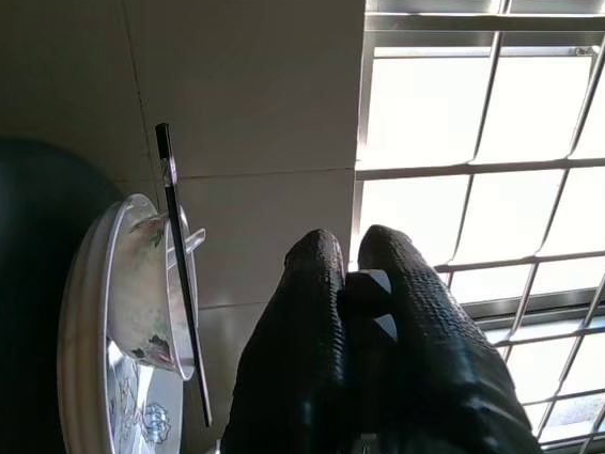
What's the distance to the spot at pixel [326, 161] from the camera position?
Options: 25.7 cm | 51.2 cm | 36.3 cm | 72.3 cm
51.2 cm
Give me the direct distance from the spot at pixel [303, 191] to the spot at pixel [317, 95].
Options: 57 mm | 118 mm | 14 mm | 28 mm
118 mm
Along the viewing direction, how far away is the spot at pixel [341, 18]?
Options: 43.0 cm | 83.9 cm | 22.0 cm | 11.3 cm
43.0 cm
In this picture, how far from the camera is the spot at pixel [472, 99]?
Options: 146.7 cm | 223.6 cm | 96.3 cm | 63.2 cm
63.2 cm
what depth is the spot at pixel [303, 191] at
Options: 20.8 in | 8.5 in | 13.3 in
20.8 in
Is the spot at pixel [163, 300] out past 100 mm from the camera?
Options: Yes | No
Yes
